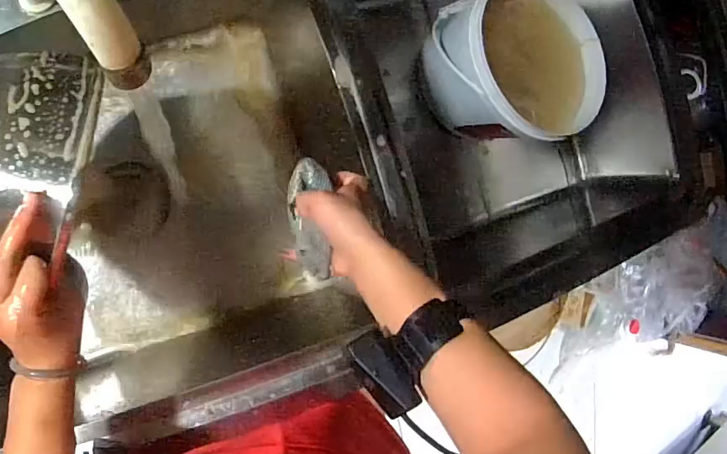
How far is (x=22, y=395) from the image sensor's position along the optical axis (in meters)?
0.304

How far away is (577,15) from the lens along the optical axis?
2.494 ft

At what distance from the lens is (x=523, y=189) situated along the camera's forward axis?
92.9cm

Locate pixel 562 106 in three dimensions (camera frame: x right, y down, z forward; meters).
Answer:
(0.322, -0.191, 0.763)

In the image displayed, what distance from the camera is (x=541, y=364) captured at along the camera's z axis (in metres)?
1.717

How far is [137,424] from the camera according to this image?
0.460m

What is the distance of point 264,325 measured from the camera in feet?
2.428

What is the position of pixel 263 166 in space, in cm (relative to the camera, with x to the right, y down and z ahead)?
(-14.6, -8.9, 75.0)

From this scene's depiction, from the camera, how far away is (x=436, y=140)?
2.871ft

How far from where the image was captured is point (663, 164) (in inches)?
41.89

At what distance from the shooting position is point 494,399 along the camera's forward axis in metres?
0.362

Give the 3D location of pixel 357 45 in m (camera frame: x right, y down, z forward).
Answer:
(0.000, -0.196, 0.538)
